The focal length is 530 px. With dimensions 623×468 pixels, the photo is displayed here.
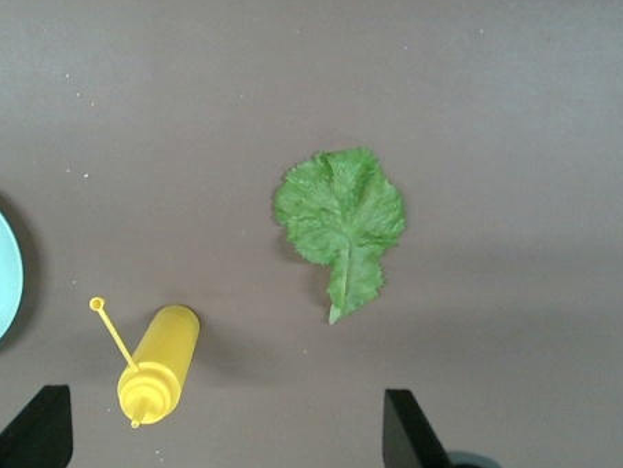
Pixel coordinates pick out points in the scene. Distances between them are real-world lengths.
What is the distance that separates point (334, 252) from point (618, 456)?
0.38 m

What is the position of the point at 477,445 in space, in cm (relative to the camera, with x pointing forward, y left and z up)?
(58.2, -17.3, -22.0)

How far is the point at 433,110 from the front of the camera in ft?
1.69

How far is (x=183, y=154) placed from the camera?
0.50 meters

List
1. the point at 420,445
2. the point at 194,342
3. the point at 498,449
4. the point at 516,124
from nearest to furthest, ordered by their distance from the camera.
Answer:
the point at 420,445 → the point at 194,342 → the point at 516,124 → the point at 498,449

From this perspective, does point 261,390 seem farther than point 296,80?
Yes

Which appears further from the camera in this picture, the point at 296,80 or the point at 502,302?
the point at 502,302

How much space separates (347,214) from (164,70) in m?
0.22

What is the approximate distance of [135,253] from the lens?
51.4 centimetres

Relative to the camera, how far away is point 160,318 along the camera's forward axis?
48.9 centimetres

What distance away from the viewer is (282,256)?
0.53 m

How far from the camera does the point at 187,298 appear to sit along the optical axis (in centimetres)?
52.7

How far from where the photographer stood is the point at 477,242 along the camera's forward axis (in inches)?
21.33

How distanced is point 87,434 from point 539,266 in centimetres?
49.3

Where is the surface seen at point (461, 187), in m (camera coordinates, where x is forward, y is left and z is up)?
(0.530, -0.145, 0.045)

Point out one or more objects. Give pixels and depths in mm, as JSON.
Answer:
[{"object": "lettuce leaf", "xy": [343, 220], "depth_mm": 514}]

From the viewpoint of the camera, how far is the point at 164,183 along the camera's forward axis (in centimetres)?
50.4
